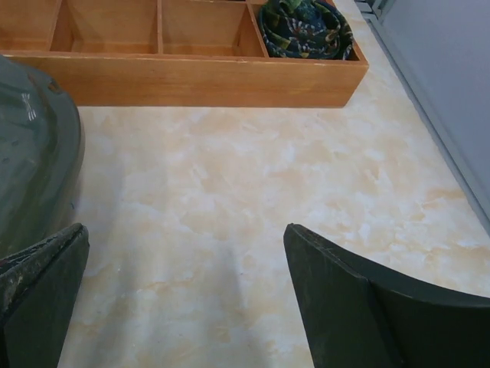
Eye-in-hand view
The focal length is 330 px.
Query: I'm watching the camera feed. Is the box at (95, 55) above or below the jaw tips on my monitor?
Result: Above.
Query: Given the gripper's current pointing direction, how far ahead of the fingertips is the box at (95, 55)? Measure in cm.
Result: 15.1 centimeters.
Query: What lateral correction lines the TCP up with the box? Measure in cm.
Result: Left 7.2 centimeters.
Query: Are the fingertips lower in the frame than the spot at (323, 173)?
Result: Yes.
